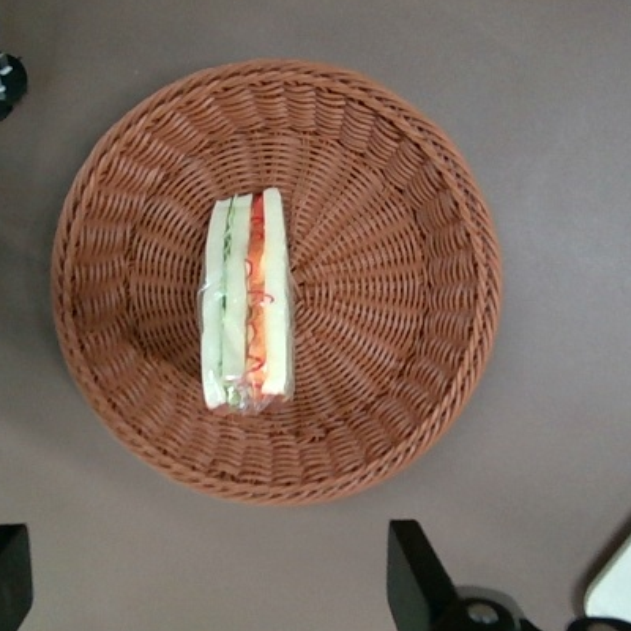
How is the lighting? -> Soft and fairly even
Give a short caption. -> Wrapped sandwich in a wicker basket
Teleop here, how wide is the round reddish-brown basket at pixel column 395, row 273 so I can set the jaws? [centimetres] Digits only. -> 28.8
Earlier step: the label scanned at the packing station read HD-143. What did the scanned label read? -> The scanned label read HD-143.
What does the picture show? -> A wrapped sandwich lies in a round brown wicker basket on a plain grey surface, with black gripper parts at the edges.
